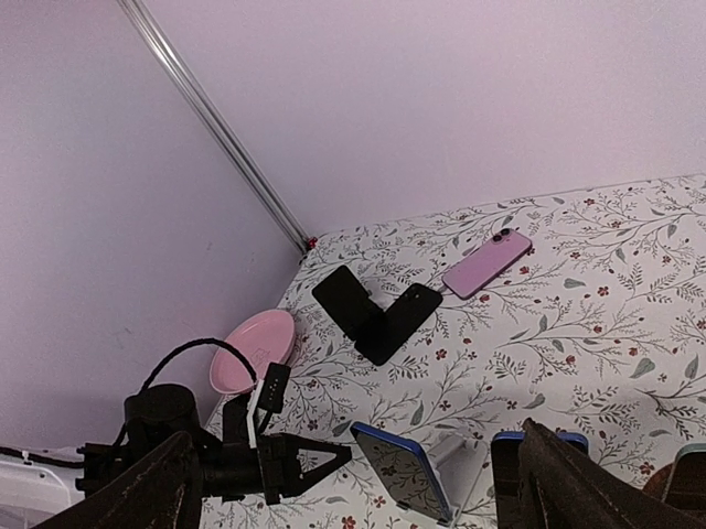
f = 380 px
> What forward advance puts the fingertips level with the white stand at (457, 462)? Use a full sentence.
The fingertips would come level with the white stand at (457, 462) after a forward move of 173 mm.
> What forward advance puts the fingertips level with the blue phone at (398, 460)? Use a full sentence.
The fingertips would come level with the blue phone at (398, 460) after a forward move of 118 mm.
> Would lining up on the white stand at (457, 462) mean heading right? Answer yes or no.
Yes.
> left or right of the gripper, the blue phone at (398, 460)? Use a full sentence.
The side of the gripper that the blue phone at (398, 460) is on is the right.
